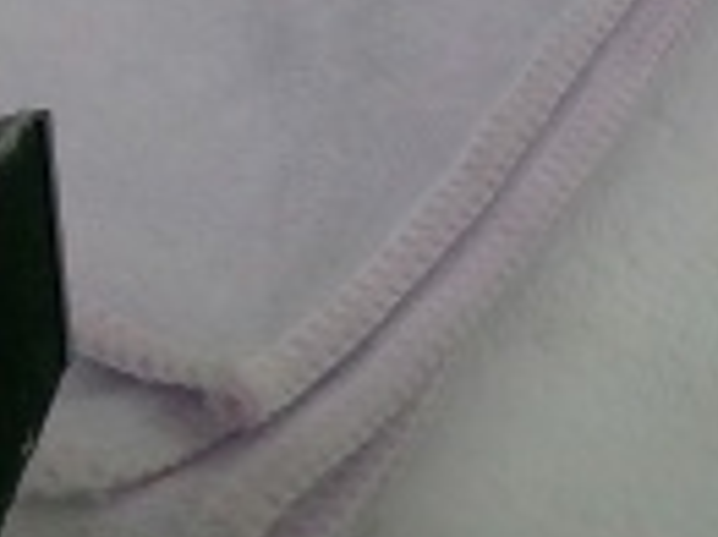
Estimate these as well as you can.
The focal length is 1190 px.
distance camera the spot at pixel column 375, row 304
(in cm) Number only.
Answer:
13.6
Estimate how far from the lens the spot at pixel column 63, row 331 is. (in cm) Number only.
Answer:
9.8
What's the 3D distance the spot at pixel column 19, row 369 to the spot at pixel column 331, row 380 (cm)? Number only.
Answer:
4.9
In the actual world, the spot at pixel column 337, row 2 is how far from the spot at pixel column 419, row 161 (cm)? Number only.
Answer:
3.1
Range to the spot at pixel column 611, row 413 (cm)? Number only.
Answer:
16.4
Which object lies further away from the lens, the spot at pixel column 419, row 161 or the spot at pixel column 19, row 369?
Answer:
spot at pixel column 419, row 161
